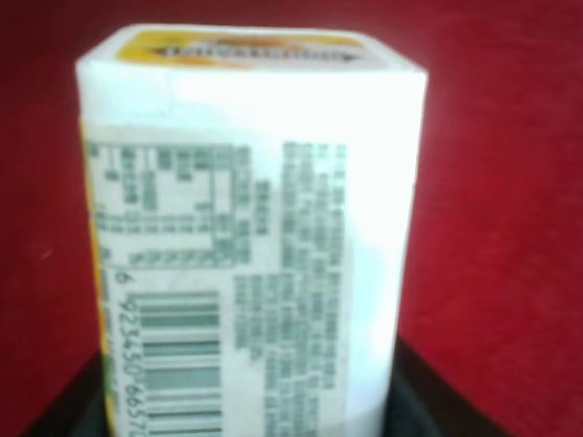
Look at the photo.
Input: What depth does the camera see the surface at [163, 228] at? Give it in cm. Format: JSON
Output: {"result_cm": 8.2}
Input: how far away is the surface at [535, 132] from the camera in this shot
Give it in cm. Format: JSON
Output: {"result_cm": 23.1}
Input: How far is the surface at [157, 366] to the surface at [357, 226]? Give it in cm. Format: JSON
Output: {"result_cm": 3.4}
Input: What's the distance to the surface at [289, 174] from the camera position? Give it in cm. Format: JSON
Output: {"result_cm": 8.1}
